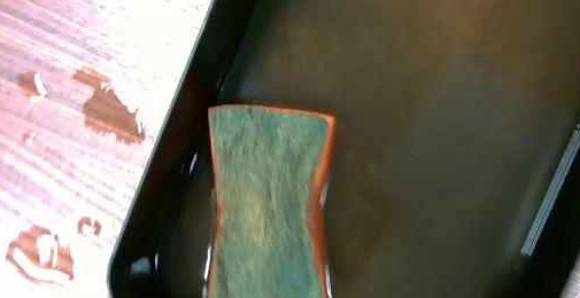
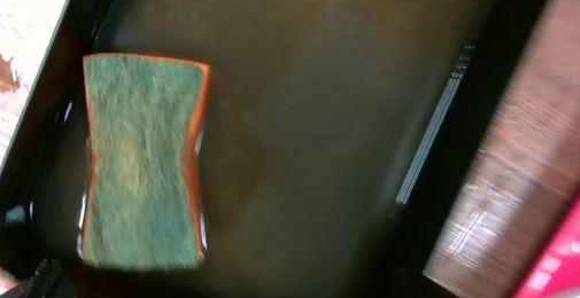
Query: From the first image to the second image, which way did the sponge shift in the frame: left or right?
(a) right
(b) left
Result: b
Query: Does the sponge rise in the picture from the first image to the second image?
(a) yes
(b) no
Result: a
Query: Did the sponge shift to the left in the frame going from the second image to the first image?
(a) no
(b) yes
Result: a
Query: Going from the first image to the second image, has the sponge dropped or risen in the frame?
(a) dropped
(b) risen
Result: b
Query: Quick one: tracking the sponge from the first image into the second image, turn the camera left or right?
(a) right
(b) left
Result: b
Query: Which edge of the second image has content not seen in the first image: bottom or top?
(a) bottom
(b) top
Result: a
